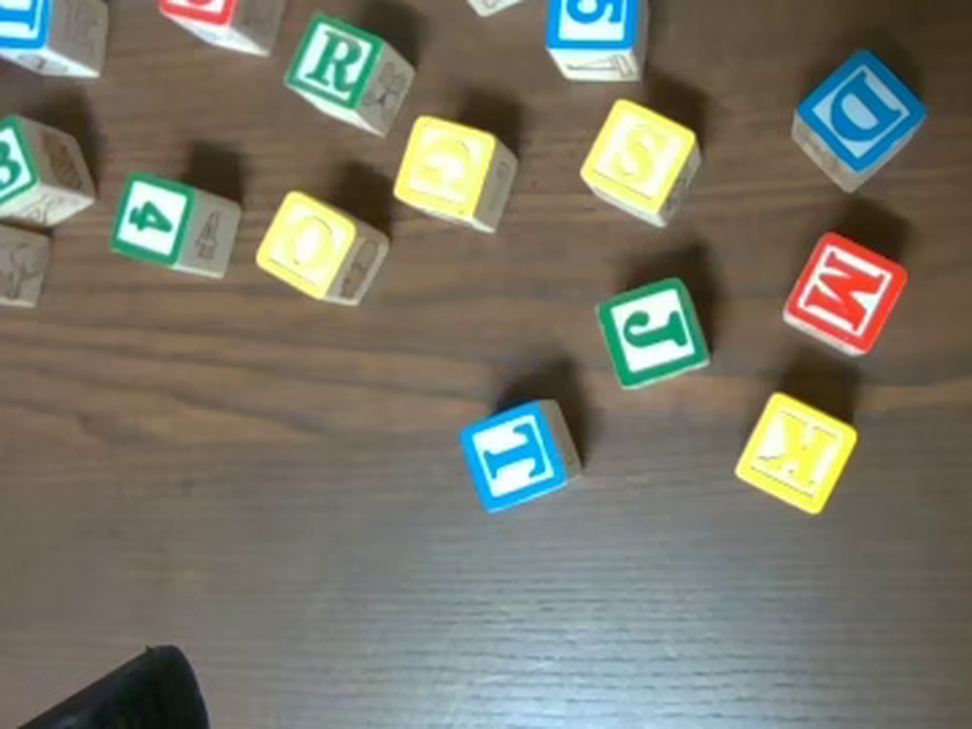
Which way across the photo must the blue-lettered cube at pixel (522, 454) be dragged so that it reaches the yellow block at pixel (803, 444)? Answer right or left. Answer: right
do the fingertips overshoot the blue-lettered cube at pixel (522, 454) when the gripper goes 83mm forward? Answer: nope
Will the fingertips stop short of the yellow block at pixel (803, 444) if the gripper is pushed forward 70mm? Answer: yep
